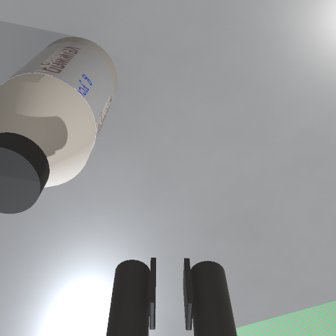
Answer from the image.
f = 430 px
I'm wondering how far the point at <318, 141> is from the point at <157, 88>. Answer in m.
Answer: In the real scene, the point at <157, 88> and the point at <318, 141> are separated by 0.11 m, point to point.
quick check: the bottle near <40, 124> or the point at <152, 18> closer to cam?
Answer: In the comparison between the bottle near <40, 124> and the point at <152, 18>, the closer to the camera is the bottle near <40, 124>.
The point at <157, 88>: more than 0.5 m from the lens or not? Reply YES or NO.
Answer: NO
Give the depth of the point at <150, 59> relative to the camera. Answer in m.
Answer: In this image, the depth of the point at <150, 59> is roughly 0.27 m.
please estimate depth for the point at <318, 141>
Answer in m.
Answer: In camera coordinates, the point at <318, 141> has a depth of 0.30 m.
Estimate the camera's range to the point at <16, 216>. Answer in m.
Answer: The depth of the point at <16, 216> is 0.33 m.
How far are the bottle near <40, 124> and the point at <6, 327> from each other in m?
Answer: The distance of the bottle near <40, 124> from the point at <6, 327> is about 0.29 m.
